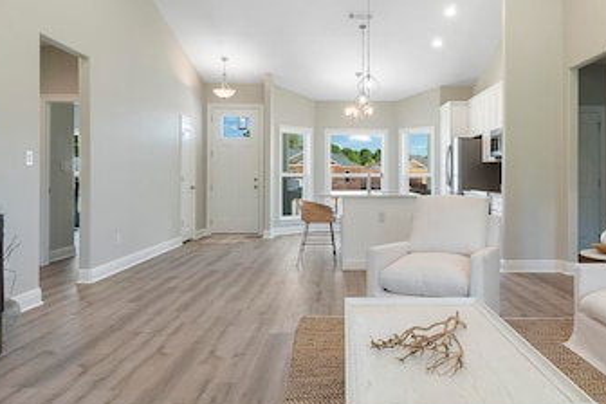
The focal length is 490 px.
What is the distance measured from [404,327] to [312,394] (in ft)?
2.08

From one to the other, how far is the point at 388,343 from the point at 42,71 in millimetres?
5967

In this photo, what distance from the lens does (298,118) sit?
369 inches

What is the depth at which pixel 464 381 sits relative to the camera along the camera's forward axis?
4.81 feet

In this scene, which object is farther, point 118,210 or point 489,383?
point 118,210

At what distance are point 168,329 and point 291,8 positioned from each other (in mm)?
4368

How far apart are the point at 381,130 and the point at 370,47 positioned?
9.33ft

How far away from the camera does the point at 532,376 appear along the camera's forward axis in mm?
1468

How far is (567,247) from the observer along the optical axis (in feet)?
16.1

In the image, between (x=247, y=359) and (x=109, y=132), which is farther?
(x=109, y=132)

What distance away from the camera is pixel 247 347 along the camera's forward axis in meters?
3.06

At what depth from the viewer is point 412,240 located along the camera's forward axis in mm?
3650

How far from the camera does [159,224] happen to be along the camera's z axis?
6789 mm

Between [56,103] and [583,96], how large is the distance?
6.65m

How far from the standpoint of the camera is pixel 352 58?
7573 mm

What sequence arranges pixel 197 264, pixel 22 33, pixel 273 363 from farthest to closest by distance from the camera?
1. pixel 197 264
2. pixel 22 33
3. pixel 273 363

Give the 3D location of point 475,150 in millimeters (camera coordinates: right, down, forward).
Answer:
(2407, -717, 6547)

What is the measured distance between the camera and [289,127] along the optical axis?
922 cm

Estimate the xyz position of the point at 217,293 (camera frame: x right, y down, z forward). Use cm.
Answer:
(-73, 80, 450)

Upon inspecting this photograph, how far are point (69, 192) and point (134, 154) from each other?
1.45 m

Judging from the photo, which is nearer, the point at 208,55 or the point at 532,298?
the point at 532,298

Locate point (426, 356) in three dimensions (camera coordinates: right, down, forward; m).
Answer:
(0.43, 0.53, 1.68)

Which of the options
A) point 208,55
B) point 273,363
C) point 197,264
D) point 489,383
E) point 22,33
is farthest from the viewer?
point 208,55
